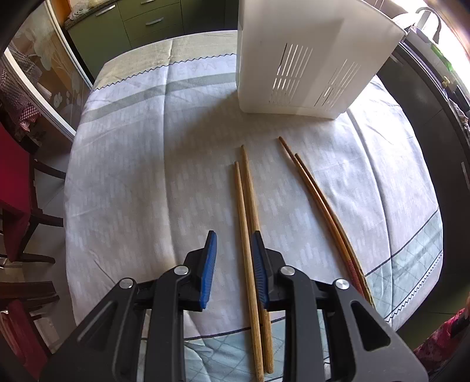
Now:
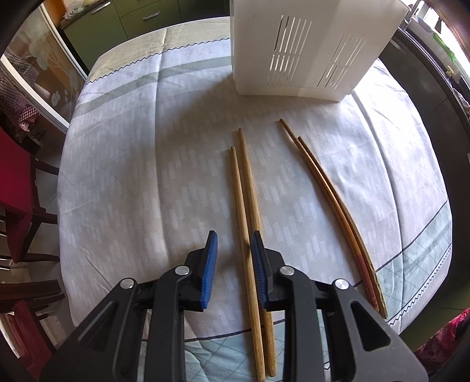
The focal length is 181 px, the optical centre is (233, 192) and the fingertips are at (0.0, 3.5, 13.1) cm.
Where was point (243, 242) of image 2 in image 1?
[245, 248]
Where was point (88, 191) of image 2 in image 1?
[97, 197]
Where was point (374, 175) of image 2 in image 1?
[364, 188]
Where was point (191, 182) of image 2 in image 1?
[197, 193]
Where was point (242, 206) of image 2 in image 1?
[244, 215]
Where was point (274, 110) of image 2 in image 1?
[273, 128]
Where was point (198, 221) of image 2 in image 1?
[204, 228]
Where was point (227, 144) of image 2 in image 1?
[230, 159]
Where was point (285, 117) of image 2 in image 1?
[283, 134]
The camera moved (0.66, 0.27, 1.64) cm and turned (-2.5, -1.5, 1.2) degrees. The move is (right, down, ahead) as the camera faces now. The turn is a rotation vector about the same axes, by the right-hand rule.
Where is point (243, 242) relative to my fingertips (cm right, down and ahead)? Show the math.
Same point in image 1: (245, 248)
Lens distortion: small
Without the rotation = (245, 248) rotated by (2.5, 1.5, -1.2) degrees = (251, 239)
Parallax in x = 251 - 243 = 8 px, too small to triangulate
Estimated depth ≈ 13.1 cm
Right of the camera = (x - centre x) · depth / focal length = (243 - 233) · 13.1 / 181 = 0.7 cm
Down from the camera = (y - centre y) · depth / focal length = (242 - 192) · 13.1 / 181 = 3.6 cm
From the fingertips = (right, down, depth) - fingertips = (0.7, 3.6, 13.1) - (0.0, 3.5, 13.1) = (0.7, 0.1, 0.0) cm
Would closing now pinch that exact spot? yes
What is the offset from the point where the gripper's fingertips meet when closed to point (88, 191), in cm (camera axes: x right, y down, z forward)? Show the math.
Same point in image 1: (97, 197)
Lens distortion: too large to triangulate
Estimated depth ≈ 14.0 cm
Right of the camera ≈ -14.7 cm
Down from the camera ≈ -0.1 cm
From the fingertips = (right, down, depth) - fingertips = (-14.7, -0.1, 14.0) - (0.0, 3.5, 13.1) = (-14.7, -3.6, 0.9) cm
Would closing now pinch that exact spot? no
